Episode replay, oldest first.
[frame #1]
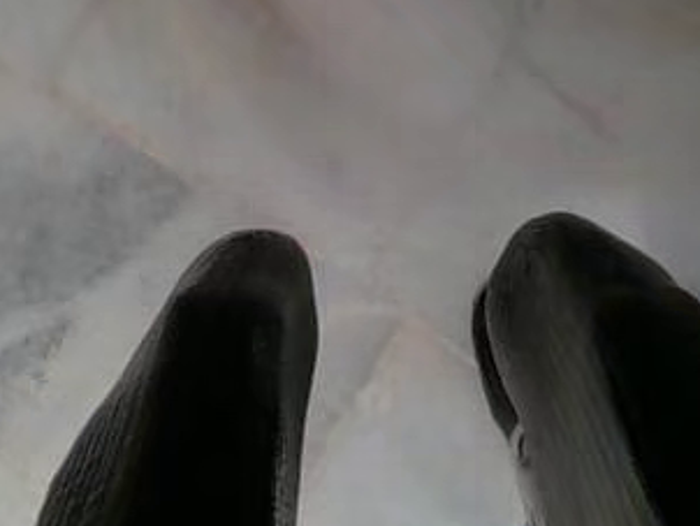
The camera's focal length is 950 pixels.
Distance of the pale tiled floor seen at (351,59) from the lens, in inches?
26.8

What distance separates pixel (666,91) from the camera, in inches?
25.7

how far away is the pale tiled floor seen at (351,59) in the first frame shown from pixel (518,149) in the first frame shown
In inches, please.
5.4

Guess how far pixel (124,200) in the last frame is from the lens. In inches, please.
27.6

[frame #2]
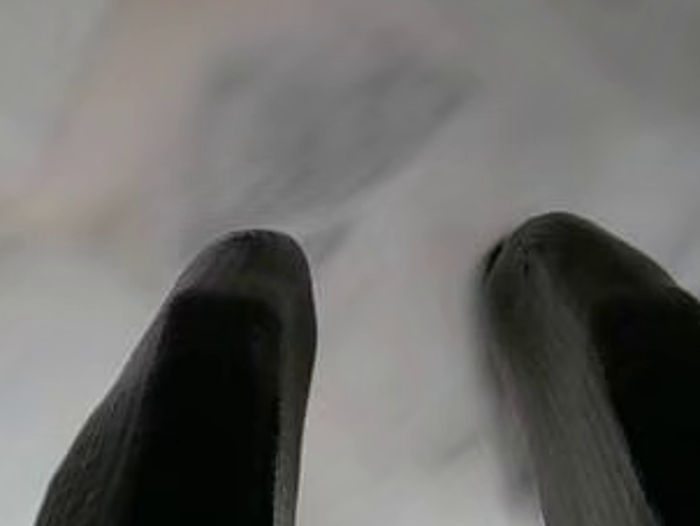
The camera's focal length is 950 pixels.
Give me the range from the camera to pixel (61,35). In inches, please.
29.2

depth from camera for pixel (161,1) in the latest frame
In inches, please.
28.8

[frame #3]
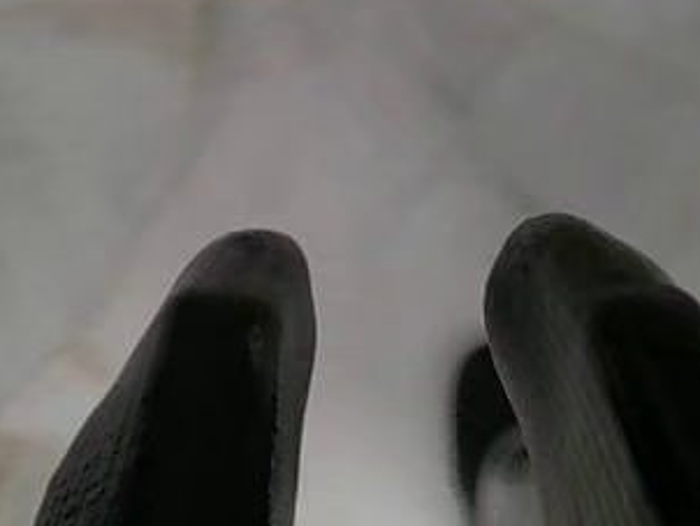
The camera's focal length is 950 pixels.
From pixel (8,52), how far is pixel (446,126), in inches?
15.0

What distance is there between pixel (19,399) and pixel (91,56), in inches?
11.1

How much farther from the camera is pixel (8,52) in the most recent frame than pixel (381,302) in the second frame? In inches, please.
4.8

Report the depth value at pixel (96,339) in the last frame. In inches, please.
29.1

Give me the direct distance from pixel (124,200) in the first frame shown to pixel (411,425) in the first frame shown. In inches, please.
10.4

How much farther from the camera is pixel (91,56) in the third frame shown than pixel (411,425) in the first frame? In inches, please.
4.0

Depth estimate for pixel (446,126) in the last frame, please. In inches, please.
27.1

